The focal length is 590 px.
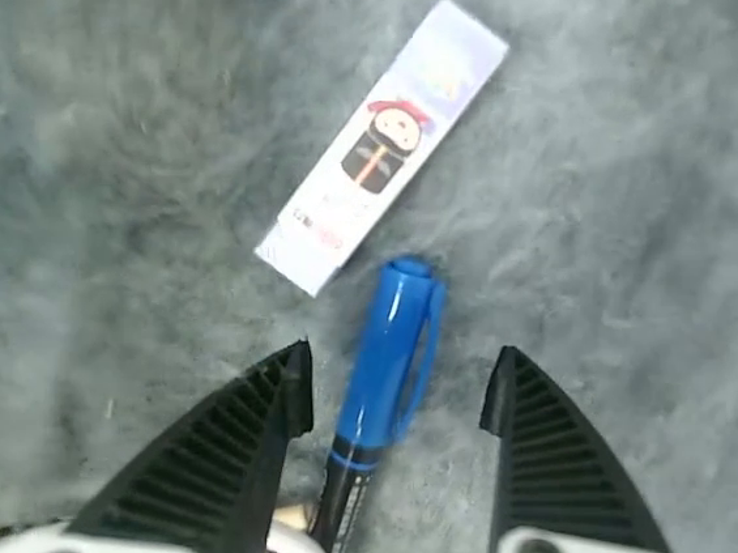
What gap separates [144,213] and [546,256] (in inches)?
3.53

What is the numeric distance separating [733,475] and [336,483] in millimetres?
93

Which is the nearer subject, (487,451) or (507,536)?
(507,536)

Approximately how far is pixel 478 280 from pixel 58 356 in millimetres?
98

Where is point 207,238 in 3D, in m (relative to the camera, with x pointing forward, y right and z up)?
(0.131, -0.036, 0.008)

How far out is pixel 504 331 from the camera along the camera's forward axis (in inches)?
5.25

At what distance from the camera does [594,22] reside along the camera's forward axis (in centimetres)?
12.2

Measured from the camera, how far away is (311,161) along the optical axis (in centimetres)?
12.8

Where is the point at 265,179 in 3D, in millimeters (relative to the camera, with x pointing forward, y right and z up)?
(129, -23, 21)

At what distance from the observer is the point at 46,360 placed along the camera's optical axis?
13.6 cm

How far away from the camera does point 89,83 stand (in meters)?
0.126

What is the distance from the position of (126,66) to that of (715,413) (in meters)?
0.152

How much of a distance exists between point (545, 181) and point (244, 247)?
0.067 metres

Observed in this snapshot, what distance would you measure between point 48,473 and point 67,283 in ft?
0.154

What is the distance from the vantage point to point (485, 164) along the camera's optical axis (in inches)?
5.01

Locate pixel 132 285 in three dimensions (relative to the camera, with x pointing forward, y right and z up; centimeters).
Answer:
(13.3, -5.3, -0.2)

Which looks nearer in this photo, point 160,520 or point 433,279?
point 160,520

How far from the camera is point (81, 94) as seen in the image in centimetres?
12.6

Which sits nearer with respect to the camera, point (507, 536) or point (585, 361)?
point (507, 536)

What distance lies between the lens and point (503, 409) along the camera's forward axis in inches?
4.42

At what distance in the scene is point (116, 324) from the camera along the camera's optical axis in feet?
0.441
